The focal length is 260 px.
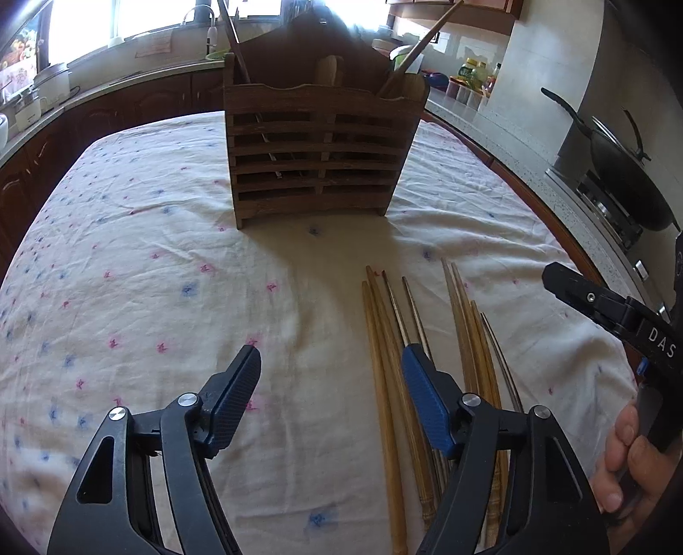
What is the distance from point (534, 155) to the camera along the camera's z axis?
0.48 metres

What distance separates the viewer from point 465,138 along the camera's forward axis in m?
0.48

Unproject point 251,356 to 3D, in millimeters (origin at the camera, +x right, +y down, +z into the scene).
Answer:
(-32, 31, 101)

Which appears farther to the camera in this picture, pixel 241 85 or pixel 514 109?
pixel 514 109

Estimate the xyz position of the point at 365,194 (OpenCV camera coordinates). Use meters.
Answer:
(0.031, -0.074, 0.217)

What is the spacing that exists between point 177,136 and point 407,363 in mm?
419

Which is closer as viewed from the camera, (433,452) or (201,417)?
(201,417)

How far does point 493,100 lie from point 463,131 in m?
0.41

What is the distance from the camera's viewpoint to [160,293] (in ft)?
0.50

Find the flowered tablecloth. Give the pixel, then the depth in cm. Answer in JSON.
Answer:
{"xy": [128, 265], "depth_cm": 16.1}

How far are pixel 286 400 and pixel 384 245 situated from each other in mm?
144

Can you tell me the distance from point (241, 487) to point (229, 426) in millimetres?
57

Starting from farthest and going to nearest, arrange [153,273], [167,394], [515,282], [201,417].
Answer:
[515,282], [153,273], [167,394], [201,417]

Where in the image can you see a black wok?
(619, 171)

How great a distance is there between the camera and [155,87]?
717 mm

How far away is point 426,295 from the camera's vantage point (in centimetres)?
18.9

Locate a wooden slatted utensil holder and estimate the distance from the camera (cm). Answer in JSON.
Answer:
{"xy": [318, 150], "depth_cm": 17.2}

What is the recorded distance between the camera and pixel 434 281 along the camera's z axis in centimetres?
20.0

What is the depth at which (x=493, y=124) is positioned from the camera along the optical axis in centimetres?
62.5

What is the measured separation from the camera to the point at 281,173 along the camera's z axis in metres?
0.18
